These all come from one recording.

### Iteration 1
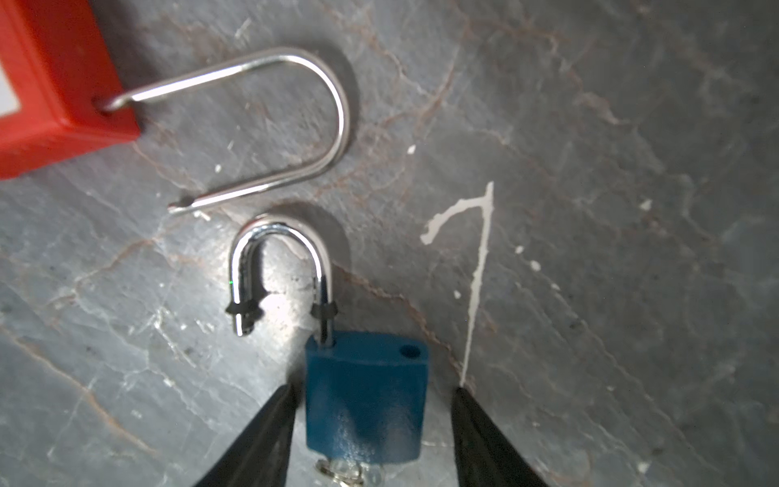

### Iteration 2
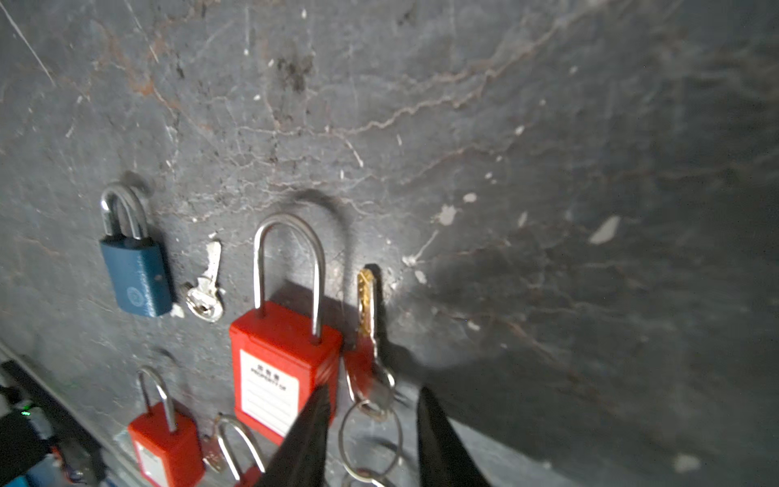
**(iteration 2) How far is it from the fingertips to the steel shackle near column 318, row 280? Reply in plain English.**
The steel shackle near column 318, row 280 is 0.042 meters away.

